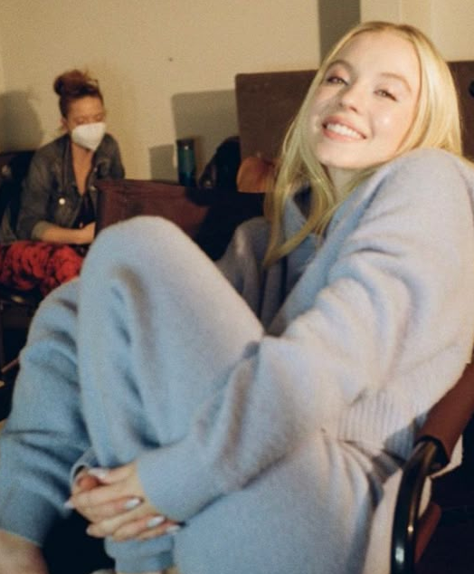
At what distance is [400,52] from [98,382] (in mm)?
671

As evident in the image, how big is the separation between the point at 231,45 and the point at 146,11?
40 centimetres

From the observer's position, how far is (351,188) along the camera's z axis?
4.67 feet

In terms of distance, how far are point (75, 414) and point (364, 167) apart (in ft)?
1.77

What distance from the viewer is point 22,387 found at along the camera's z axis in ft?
4.09

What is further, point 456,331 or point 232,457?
point 456,331

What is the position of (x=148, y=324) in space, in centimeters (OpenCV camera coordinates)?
(-9, 4, 103)

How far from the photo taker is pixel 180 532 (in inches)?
40.9

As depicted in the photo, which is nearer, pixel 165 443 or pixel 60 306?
pixel 165 443

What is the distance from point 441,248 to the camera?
1181 mm

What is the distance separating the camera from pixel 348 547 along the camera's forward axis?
1.02 meters

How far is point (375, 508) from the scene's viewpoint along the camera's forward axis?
3.53 feet

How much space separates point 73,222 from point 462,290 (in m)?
2.49

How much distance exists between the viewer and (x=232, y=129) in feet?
12.0

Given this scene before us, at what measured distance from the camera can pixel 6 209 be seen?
365cm

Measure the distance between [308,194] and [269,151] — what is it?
143 centimetres

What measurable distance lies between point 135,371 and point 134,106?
9.74 ft

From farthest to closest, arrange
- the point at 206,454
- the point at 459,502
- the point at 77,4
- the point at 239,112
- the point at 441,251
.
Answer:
the point at 77,4
the point at 239,112
the point at 459,502
the point at 441,251
the point at 206,454

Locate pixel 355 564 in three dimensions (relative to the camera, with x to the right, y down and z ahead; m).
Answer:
(0.12, 0.29, 1.03)

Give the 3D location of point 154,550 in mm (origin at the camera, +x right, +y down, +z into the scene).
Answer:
(-90, 287, 1067)

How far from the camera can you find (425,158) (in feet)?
4.14

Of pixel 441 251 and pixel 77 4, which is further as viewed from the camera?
pixel 77 4

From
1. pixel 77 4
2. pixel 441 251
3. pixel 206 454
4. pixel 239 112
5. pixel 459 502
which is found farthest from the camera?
pixel 77 4
